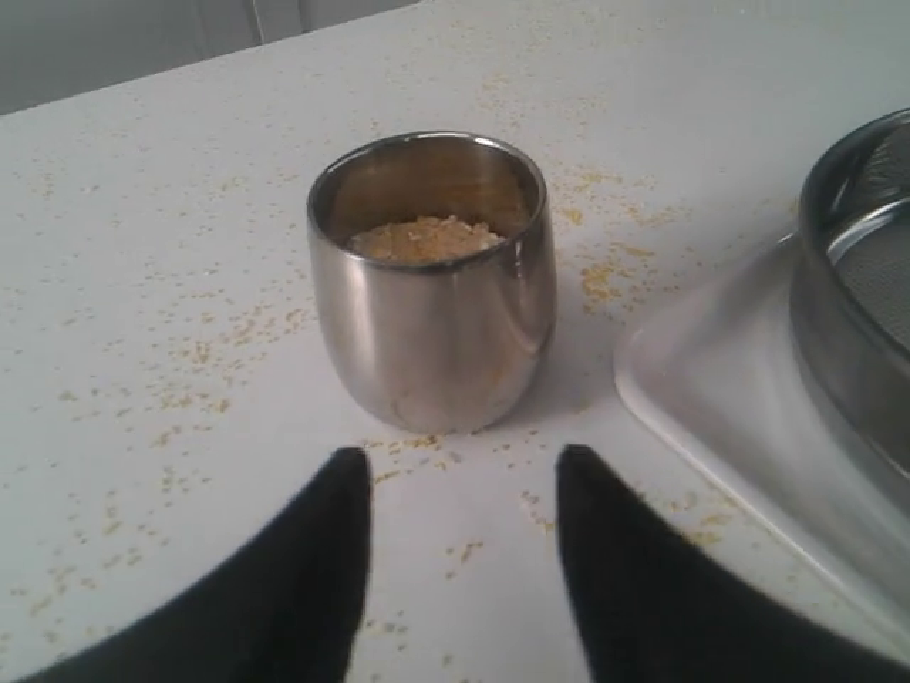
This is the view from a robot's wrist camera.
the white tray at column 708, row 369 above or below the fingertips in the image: above
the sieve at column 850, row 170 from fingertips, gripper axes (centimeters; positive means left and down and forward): (-14, -3, 15)
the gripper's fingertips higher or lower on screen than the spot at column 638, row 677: higher
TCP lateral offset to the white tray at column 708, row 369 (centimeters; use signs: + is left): -8
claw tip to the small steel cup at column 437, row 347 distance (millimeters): 73
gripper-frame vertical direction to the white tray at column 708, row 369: down
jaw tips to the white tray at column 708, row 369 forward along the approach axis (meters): 0.11
